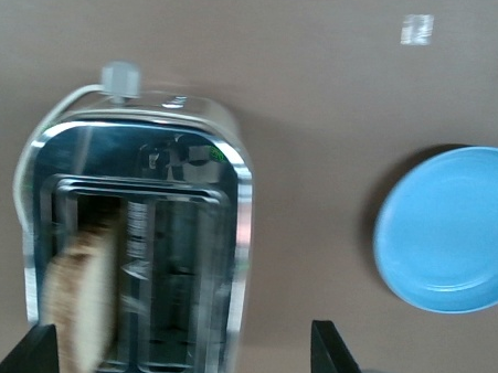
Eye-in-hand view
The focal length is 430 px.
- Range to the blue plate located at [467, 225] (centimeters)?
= 48.1
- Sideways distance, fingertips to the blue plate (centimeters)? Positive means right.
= 29.6
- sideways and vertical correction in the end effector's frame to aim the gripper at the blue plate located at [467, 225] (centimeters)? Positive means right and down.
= [29.6, 2.9]
